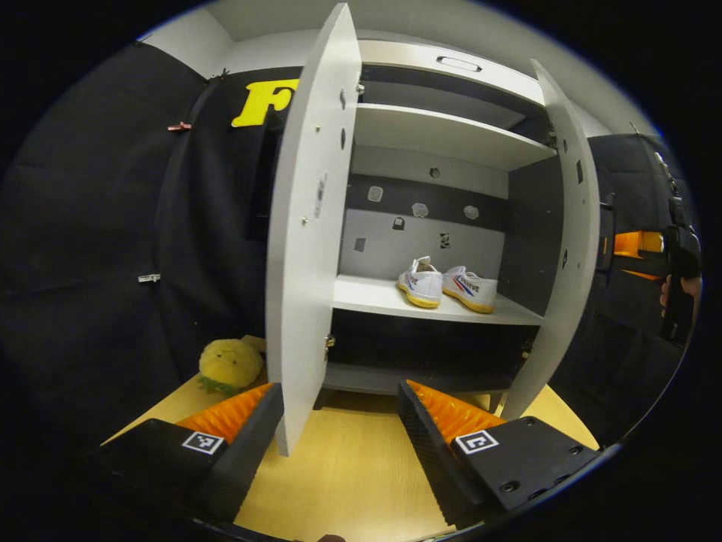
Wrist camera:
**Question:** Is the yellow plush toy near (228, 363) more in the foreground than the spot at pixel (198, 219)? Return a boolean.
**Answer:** true

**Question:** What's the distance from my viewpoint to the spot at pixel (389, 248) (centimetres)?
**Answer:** about 69.1 centimetres

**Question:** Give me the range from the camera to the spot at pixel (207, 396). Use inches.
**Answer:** about 16.5 inches

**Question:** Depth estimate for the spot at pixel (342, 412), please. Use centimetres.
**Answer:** about 48.3 centimetres

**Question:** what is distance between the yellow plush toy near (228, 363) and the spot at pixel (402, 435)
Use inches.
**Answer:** about 18.2 inches

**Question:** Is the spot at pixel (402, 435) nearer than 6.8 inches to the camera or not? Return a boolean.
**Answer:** false

